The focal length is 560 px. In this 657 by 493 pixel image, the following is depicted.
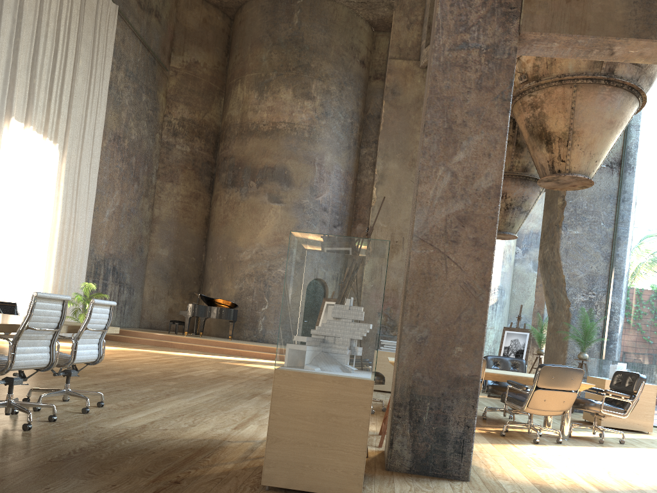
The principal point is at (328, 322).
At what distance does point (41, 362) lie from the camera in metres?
4.44

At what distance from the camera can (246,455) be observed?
415 cm

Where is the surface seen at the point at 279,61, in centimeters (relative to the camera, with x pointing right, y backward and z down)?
(-157, -1804, -834)

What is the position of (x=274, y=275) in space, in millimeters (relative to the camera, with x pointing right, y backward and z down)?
(-1723, -17916, -1515)

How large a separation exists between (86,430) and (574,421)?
727 cm

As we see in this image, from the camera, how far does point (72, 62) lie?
42.3 ft

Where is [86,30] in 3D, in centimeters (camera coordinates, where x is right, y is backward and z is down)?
(-572, -1333, -690)

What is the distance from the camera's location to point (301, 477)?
10.8 feet

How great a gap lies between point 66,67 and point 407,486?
1291 cm

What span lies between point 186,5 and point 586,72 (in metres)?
15.4

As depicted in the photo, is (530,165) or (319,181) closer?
(530,165)

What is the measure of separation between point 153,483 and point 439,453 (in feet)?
6.68

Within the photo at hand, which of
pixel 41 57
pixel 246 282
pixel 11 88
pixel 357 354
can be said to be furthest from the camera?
pixel 357 354

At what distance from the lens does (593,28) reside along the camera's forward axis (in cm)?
410

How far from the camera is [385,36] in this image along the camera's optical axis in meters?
19.7

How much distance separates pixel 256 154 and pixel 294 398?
1605 cm

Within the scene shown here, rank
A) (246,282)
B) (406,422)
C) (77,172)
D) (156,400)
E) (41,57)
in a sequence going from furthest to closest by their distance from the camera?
1. (246,282)
2. (77,172)
3. (41,57)
4. (156,400)
5. (406,422)

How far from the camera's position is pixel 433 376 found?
4.16 metres

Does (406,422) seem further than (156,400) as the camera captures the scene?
No

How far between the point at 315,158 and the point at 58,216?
8.28 meters

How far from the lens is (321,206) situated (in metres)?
18.3

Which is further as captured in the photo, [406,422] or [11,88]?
[11,88]

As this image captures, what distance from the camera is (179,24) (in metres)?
18.7
